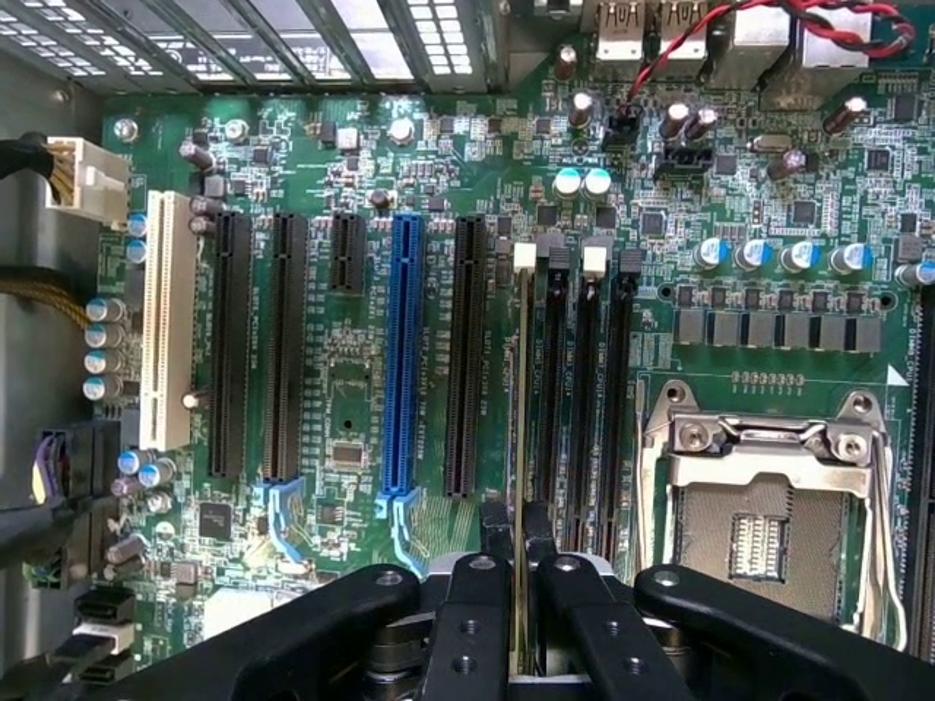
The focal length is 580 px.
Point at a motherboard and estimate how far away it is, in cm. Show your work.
Location: (640, 320)
Opposite edges: (89, 359), (920, 338)
Size in pixels = √((920 - 89)² + (359 - 338)²) = 831 px
Real size ≈ 27.1 cm
Depth = focal length × real size / size in pixels = 580 × 27.1 / 831 = 18.9 cm
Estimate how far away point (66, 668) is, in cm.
19.1
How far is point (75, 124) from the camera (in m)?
0.200
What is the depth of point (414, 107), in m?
0.192
